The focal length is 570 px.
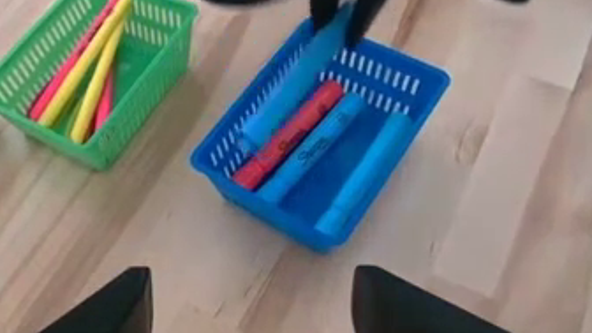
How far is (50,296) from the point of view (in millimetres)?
374

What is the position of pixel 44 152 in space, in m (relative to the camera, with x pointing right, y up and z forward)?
(-0.203, 0.012, 0.437)

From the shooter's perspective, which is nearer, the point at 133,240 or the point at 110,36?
the point at 133,240

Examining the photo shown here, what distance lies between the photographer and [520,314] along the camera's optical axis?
38.4 centimetres

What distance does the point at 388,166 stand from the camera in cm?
37.1

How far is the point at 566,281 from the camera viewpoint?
398 mm

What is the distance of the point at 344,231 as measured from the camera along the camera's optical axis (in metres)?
0.345

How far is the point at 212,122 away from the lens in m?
0.456

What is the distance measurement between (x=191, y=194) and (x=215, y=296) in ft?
0.271

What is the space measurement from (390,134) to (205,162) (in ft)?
0.456

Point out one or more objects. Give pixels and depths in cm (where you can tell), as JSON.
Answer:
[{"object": "blue basket", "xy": [409, 80], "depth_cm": 42.7}, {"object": "red marker", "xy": [281, 140]}]

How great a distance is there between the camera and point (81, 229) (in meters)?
0.402

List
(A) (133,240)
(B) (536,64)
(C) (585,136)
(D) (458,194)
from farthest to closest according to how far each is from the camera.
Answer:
(B) (536,64), (C) (585,136), (D) (458,194), (A) (133,240)

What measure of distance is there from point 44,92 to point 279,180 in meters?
0.207

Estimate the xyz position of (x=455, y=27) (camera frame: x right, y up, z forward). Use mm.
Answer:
(132, 117, 517)

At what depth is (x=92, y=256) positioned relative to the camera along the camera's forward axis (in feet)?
1.285

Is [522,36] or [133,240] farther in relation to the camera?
[522,36]

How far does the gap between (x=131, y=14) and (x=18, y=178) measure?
16.8 cm
